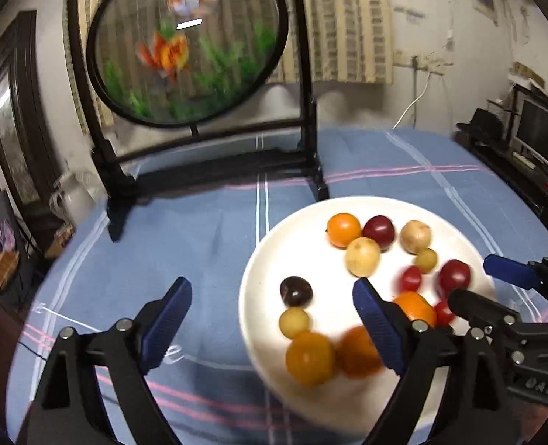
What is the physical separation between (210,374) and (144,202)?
12.83 inches

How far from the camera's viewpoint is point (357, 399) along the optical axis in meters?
0.122

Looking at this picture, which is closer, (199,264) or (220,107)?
(199,264)

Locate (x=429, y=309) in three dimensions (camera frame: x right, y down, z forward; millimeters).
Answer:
(121, 68, 136)

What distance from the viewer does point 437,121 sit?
875mm

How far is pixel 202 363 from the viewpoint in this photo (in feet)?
0.530

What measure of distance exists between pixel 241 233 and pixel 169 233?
10.5cm

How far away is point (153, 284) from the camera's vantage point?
231mm

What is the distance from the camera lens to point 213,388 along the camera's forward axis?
14.4 cm

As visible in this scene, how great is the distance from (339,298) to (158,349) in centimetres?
17.0

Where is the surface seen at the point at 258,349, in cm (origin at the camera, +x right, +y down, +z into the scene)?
(-1.1, 9.3, 14.7)

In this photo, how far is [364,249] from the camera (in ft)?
0.653

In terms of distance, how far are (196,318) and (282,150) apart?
0.262 metres

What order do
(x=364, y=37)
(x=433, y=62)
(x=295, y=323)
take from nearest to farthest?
(x=295, y=323)
(x=364, y=37)
(x=433, y=62)

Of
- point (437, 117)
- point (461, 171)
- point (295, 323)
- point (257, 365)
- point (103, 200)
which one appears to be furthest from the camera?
point (437, 117)

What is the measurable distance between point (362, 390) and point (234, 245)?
8.15 inches

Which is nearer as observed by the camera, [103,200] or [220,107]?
[220,107]

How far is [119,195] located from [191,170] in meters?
0.141

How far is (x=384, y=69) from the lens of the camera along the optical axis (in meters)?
0.654

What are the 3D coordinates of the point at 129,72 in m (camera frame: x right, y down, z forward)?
(-0.206, -0.213, 0.219)

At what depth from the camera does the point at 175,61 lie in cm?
22.7

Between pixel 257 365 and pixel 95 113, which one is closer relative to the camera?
pixel 257 365

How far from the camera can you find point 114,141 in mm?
891
